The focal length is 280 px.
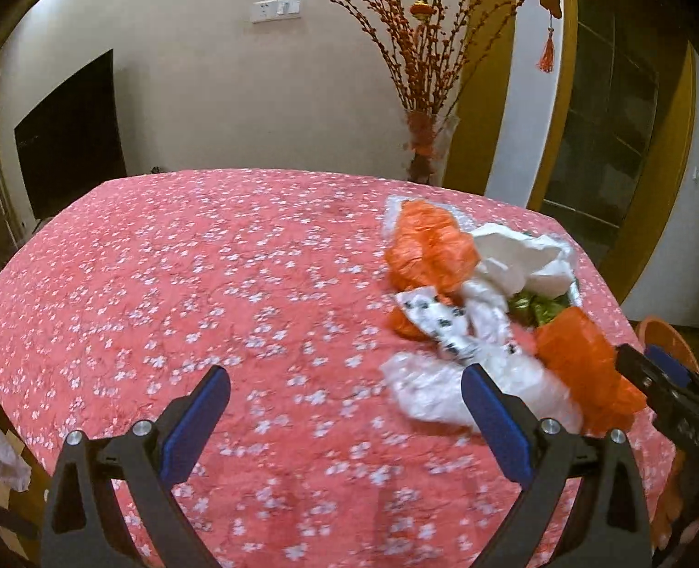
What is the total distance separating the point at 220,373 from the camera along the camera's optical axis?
0.317 feet

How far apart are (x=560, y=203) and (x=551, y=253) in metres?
1.391

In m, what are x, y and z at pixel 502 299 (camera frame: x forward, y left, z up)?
(0.222, -0.134, -0.013)

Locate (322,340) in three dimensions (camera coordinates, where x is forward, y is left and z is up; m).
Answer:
(0.217, 0.021, -0.044)

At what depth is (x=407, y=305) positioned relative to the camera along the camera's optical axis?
224mm

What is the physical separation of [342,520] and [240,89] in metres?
1.082

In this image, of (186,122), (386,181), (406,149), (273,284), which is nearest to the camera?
(273,284)

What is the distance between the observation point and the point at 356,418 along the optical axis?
17.0cm

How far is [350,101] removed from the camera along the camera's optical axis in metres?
0.769

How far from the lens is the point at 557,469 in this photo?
0.044 metres

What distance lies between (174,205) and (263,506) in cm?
44.7

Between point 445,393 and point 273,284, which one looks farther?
point 273,284

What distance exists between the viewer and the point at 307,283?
26.8 cm

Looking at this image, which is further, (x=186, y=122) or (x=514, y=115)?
(x=186, y=122)

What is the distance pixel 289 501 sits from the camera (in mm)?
124

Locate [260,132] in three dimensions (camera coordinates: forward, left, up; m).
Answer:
(0.856, 0.309, 0.535)

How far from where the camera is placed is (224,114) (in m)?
0.809

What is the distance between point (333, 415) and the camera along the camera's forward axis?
0.558ft

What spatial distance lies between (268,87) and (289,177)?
551 millimetres

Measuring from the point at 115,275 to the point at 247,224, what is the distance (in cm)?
18.6

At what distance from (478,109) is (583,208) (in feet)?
3.233

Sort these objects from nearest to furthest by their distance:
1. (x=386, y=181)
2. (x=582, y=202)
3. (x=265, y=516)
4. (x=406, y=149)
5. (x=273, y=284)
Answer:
(x=265, y=516) → (x=273, y=284) → (x=386, y=181) → (x=406, y=149) → (x=582, y=202)
